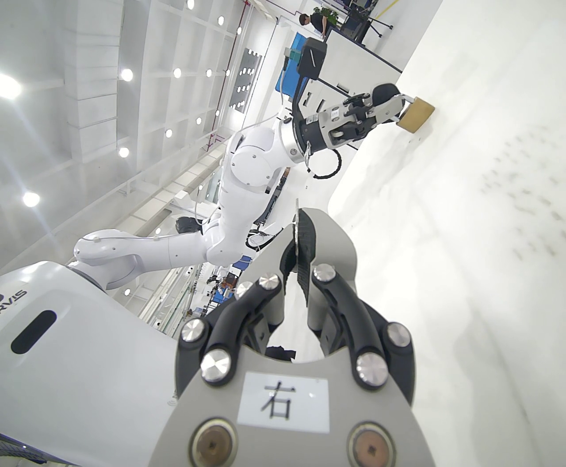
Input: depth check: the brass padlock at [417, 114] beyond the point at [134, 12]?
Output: no
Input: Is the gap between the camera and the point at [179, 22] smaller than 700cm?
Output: yes
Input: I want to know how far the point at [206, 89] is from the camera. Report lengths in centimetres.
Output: 510.4
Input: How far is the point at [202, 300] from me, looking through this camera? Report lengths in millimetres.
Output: 5034
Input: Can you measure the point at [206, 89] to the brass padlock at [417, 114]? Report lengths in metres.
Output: 6.181
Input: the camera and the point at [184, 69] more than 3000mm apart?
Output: yes
